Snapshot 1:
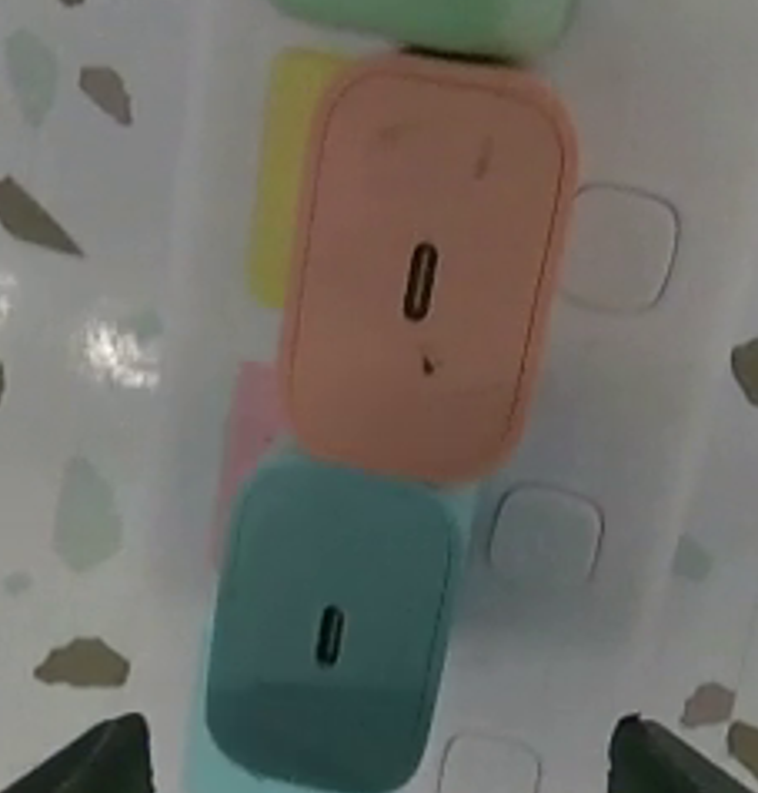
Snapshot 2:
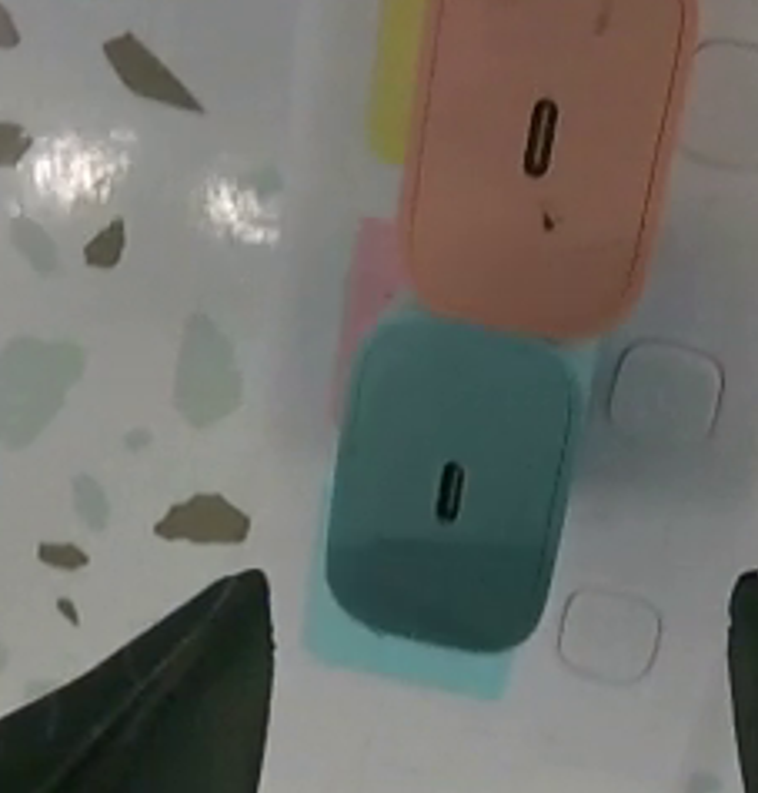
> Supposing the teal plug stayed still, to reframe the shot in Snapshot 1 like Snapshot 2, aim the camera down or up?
down
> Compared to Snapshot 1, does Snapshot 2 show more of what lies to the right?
no
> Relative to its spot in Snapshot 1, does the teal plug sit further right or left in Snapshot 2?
right
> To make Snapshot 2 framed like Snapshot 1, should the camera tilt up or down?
up
